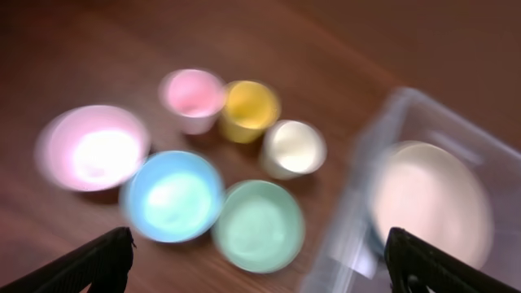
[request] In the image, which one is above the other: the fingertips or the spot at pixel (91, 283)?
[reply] the fingertips
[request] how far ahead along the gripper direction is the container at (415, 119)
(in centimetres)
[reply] 34.7cm
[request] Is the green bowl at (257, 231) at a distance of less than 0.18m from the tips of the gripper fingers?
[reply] no
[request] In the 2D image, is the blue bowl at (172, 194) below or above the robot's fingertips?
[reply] above
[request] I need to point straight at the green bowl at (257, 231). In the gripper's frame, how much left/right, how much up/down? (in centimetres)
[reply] left 0.7cm and down 21.2cm
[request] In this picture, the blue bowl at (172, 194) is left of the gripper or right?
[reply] left
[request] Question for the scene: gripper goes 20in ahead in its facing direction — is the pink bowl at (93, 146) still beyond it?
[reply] no
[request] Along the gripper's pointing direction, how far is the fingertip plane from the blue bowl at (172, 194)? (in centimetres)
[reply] 24.2cm
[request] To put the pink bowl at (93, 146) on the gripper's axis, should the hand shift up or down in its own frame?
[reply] down
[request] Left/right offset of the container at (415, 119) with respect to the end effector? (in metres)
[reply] right 0.257m
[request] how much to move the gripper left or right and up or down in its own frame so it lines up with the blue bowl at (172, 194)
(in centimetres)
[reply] left 12.9cm and down 15.8cm
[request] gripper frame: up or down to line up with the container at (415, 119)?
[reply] down
